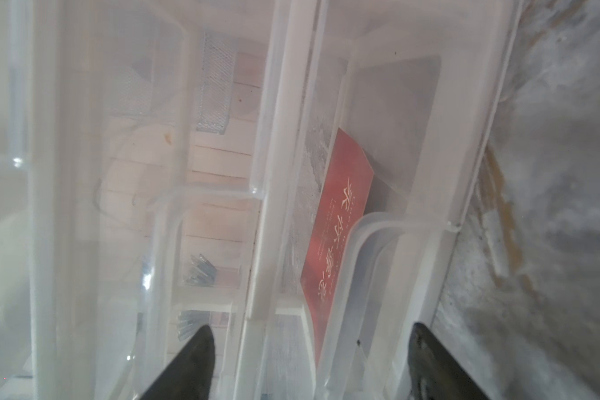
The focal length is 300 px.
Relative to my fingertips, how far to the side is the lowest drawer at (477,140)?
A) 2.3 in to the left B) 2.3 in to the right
B
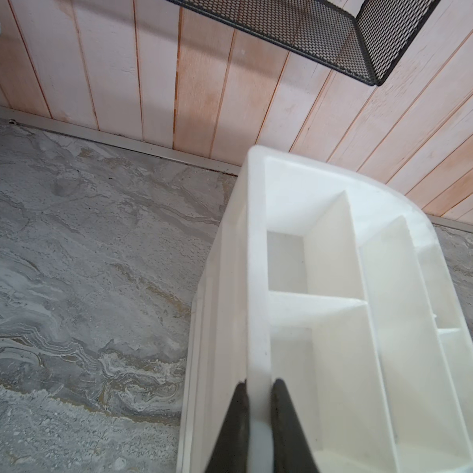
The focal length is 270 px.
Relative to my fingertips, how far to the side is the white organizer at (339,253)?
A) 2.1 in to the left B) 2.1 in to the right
B
